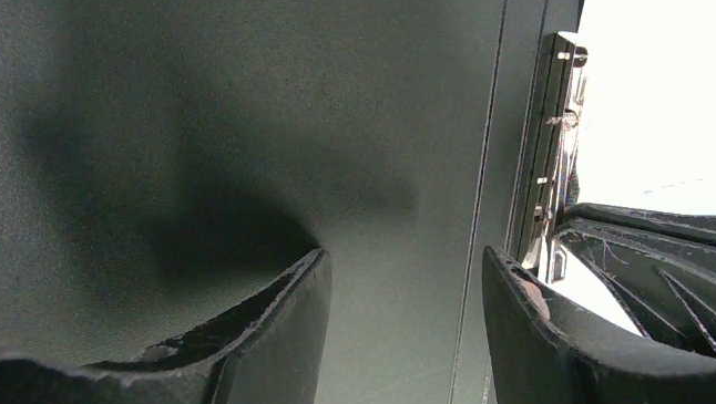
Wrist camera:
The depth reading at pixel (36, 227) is five inches.
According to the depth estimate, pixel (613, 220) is seven inches from the camera.
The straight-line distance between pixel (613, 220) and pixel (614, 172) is two inches.
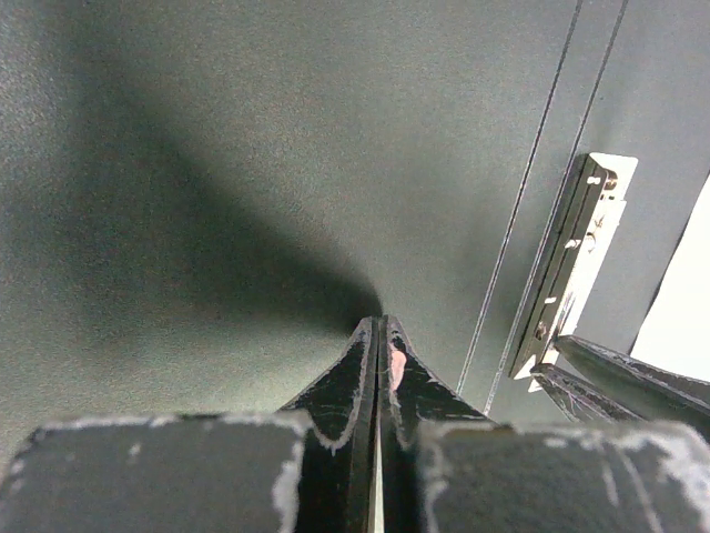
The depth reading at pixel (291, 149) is four inches.
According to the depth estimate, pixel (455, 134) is five inches from the camera.
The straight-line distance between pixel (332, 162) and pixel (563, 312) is five inches.
